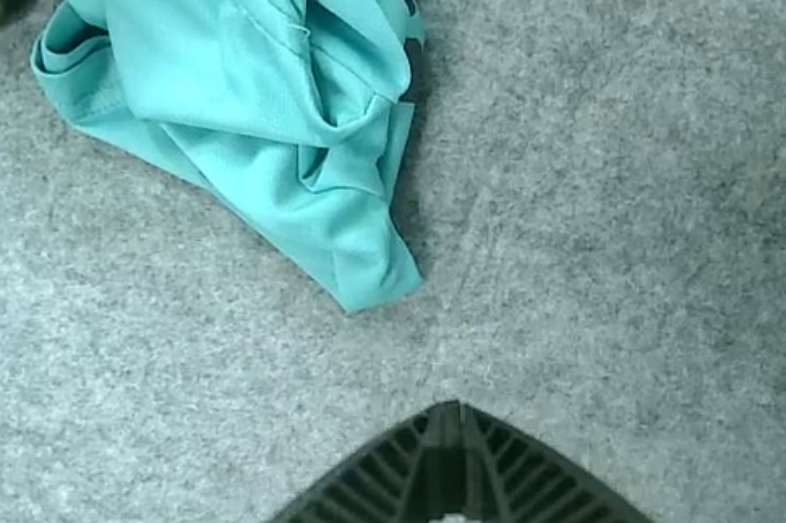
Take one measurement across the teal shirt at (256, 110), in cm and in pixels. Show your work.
True size ~ 11.8 cm
Edge pixels: (59, 110), (414, 110)
Apparent size = 414 - 59 = 355 px
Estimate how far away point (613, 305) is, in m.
0.258
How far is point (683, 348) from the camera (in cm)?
25.8
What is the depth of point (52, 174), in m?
0.261
